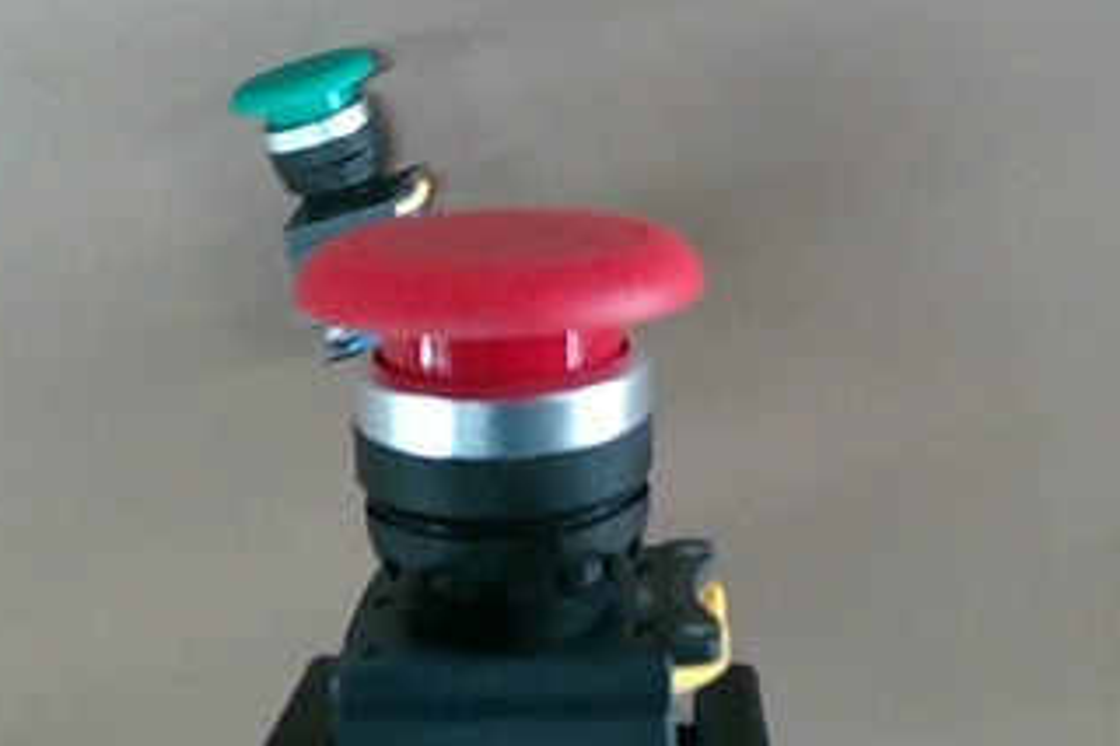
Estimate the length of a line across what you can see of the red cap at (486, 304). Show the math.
Actual span ≈ 3.8 cm
Edge pixels: (299, 304), (687, 304)
Span in the image = 687 - 299 = 388 px
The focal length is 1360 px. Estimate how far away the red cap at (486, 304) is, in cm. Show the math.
Distance from the camera = focal length × actual span / span in the image = 1360 × 3.8 / 388 = 13.3 cm
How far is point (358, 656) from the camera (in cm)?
12.9
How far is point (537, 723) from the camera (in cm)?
12.6
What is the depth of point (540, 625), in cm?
13.0
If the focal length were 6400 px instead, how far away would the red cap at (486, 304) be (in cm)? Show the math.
Distance from the camera = focal length × actual span / span in the image = 6400 × 3.8 / 388 = 62.7 cm
